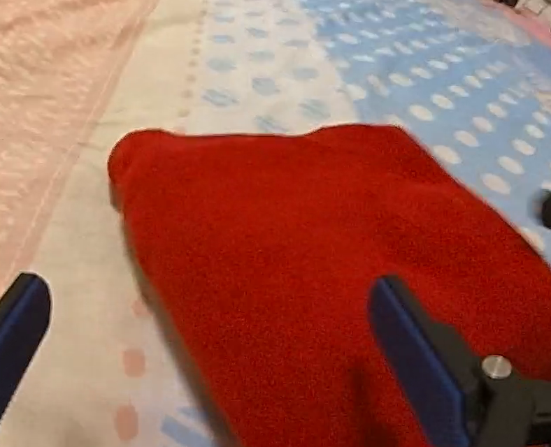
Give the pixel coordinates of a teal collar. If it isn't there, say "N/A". N/A
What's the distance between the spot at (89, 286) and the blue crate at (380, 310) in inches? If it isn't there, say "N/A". N/A
Guess how far the spot at (198, 322) is from the lens. Answer in inches. 6.6 inches
Give a pixel on the red garment, and its distance along the optical axis in inches. If it isn't there, say "N/A". (324, 259), 7.3 inches
From where this photo was taken, how far away is the spot at (325, 283) in inches? 6.9 inches
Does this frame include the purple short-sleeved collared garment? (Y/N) N
